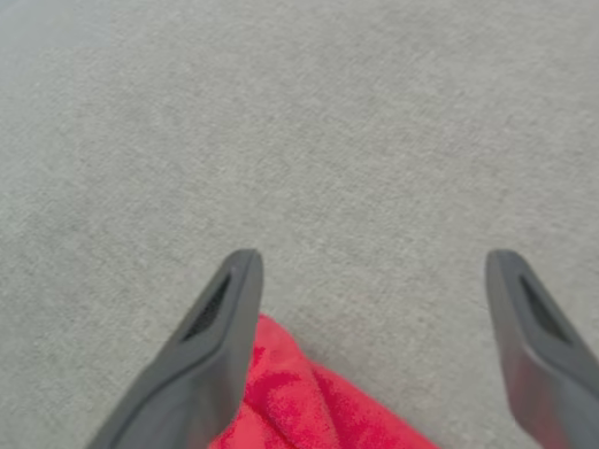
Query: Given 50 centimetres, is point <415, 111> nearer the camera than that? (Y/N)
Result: Y.
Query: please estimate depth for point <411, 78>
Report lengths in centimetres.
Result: 32.1 centimetres.
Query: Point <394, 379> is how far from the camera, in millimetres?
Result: 223 millimetres.
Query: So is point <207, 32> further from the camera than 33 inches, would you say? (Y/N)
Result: N.
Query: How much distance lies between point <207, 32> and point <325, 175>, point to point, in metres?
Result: 0.178 metres.
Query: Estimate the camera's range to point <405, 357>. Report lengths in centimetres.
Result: 22.6 centimetres.
